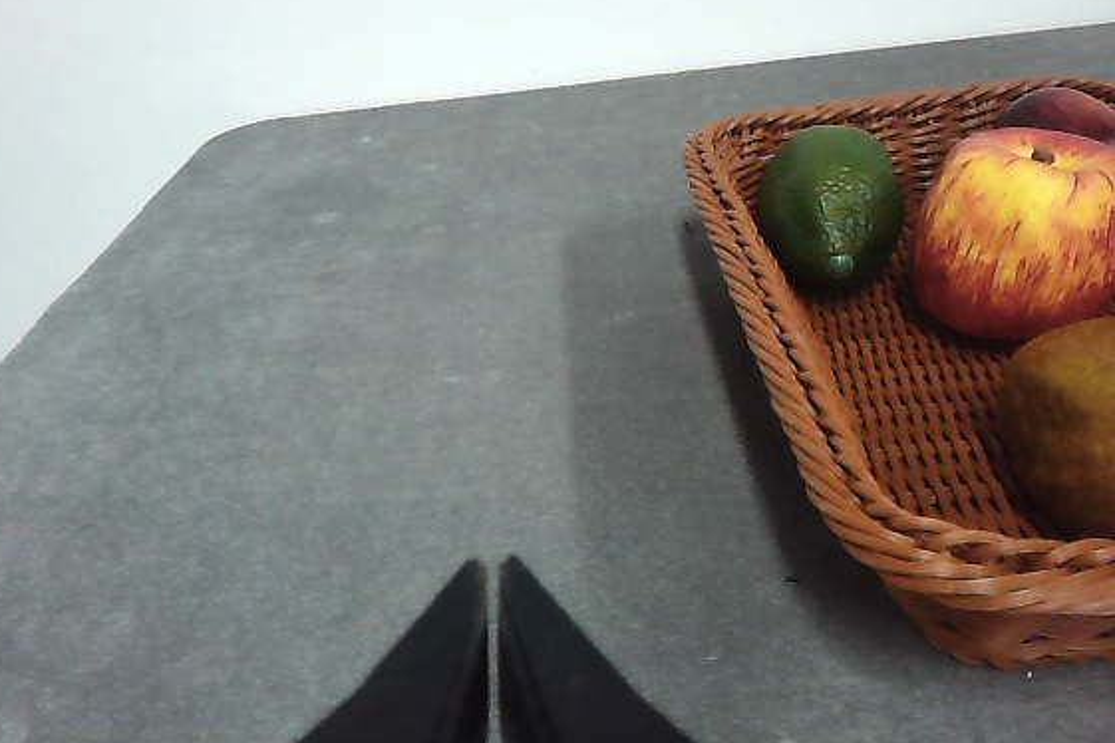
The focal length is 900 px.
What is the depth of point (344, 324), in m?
0.430
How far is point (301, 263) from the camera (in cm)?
49.6
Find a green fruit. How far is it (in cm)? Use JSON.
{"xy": [827, 197], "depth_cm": 35.0}
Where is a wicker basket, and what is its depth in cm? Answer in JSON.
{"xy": [835, 430], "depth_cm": 23.0}
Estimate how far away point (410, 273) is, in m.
0.469
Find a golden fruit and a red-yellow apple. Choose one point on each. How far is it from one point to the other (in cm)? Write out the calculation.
Golden fruit: at (1068, 416), depth ≈ 24.3 cm
Red-yellow apple: at (1022, 231), depth ≈ 29.4 cm
Offset across the image ≈ 6.0 cm
Depth offset = 29.4 - 24.3 = 5.1 cm
Straight-line distance = √(offset across the image² + depth offset²) = √(6.0² + 5.1²) = 7.9 cm
